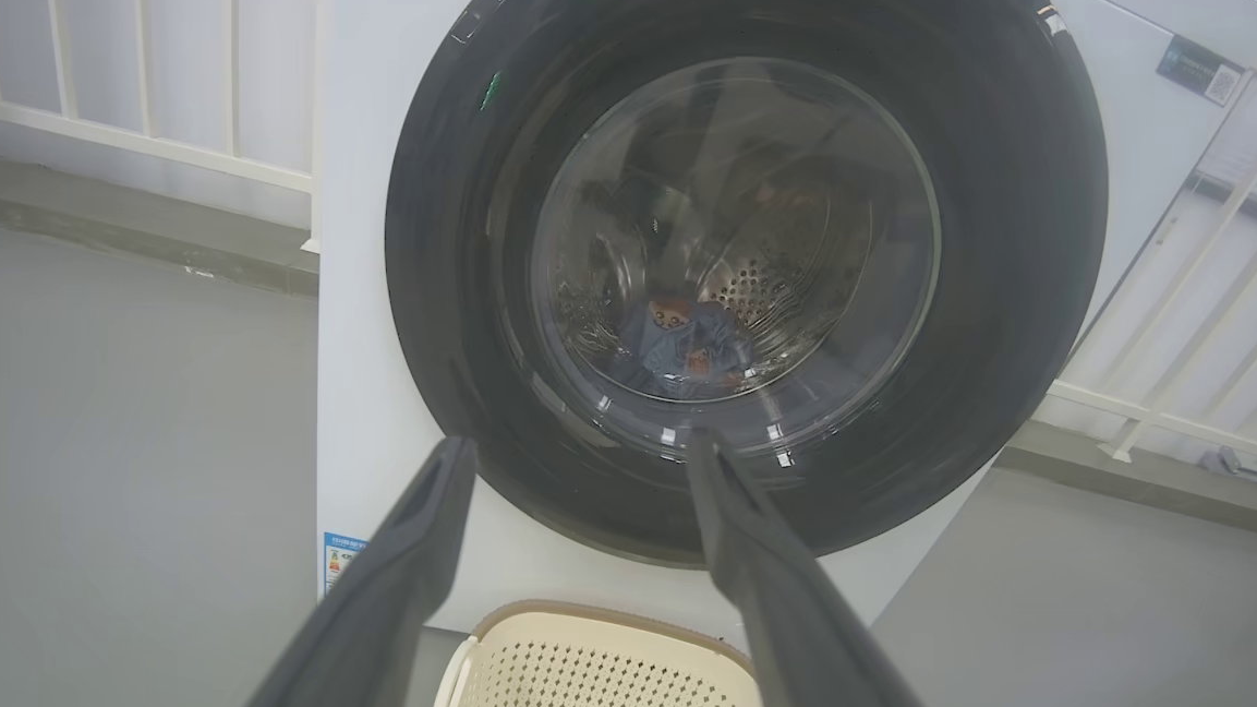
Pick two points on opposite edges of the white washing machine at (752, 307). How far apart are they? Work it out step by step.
Actual span ~ 53.9 cm
Edge pixels: (319, 307), (1098, 307)
Apparent span = 1098 - 319 = 779 px
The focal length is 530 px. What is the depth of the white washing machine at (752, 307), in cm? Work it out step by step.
Distance = focal length * actual span / apparent span = 530 * 53.9 / 779 = 36.7 cm
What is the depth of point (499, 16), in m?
0.288
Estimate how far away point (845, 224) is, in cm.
38.6
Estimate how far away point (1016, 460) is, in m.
1.228
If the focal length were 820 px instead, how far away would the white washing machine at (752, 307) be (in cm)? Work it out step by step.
Distance = focal length * actual span / apparent span = 820 * 53.9 / 779 = 56.7 cm
